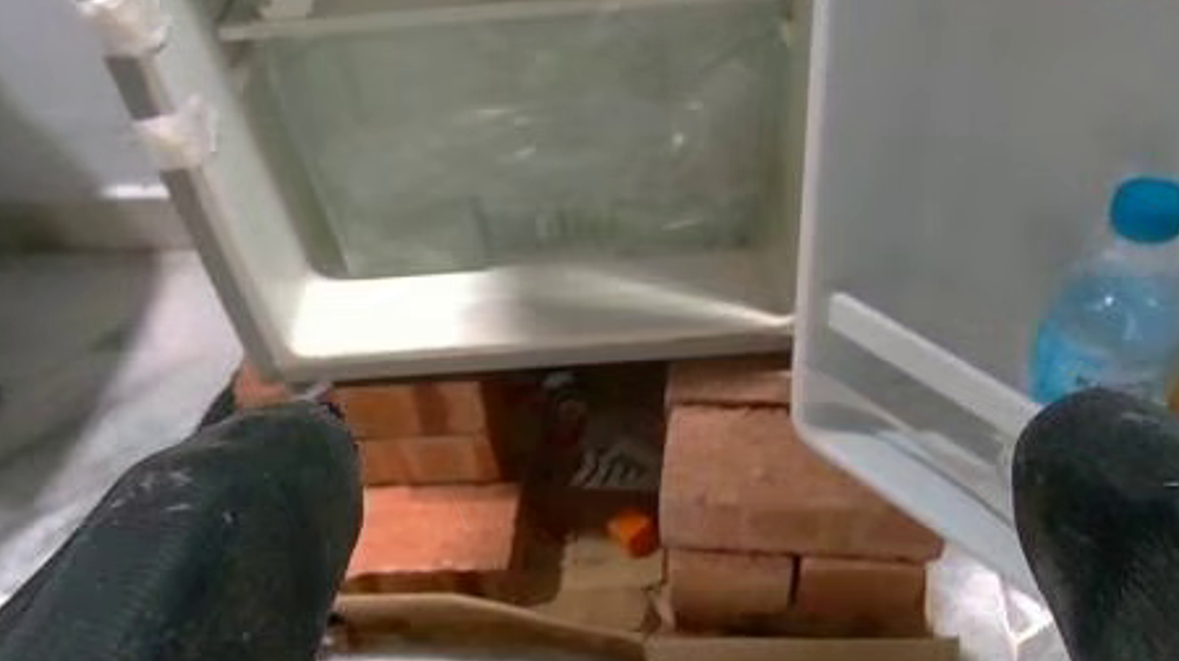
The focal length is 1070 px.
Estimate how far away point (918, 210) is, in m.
0.513
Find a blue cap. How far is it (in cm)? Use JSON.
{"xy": [1151, 205], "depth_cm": 42.9}
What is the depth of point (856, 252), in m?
0.531
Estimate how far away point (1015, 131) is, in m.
0.476
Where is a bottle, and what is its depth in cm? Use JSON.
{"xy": [1117, 325], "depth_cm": 46.0}
